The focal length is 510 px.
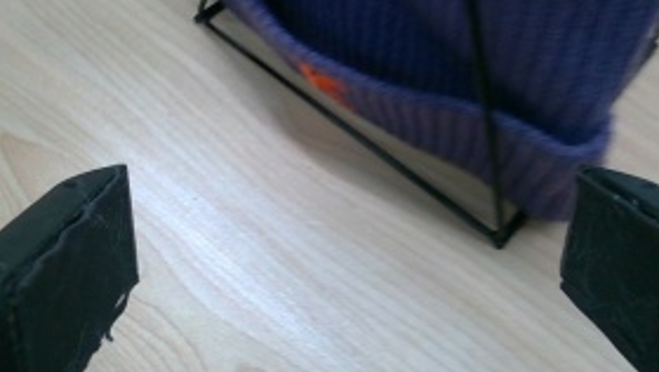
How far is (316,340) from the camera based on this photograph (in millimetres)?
191

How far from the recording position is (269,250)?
0.679 ft

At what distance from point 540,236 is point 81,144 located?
0.204m

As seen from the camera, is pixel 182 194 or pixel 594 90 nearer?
pixel 594 90

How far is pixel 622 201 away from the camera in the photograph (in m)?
0.084

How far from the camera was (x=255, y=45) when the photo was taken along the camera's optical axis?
263 millimetres

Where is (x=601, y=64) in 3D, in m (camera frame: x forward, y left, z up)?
(0.151, -0.079, 0.036)

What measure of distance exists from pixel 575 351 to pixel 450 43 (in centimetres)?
12.1

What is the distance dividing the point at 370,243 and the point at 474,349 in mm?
54

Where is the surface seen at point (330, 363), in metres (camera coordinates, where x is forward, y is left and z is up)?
(0.187, 0.000, -0.063)

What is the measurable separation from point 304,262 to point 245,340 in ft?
0.121

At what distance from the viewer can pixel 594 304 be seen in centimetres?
9.2

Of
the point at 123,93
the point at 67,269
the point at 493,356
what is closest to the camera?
the point at 67,269

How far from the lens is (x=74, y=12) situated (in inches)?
10.57

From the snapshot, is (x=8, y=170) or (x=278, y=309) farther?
(x=8, y=170)

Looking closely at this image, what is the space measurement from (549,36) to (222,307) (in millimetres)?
145

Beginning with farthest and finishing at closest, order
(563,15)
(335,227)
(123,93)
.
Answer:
(123,93) → (335,227) → (563,15)

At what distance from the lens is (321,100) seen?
246 millimetres

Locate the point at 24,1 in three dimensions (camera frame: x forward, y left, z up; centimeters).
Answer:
(27.1, 17.1, 10.3)

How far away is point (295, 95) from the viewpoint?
0.813 feet

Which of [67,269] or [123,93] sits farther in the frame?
[123,93]

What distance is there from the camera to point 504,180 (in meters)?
0.201
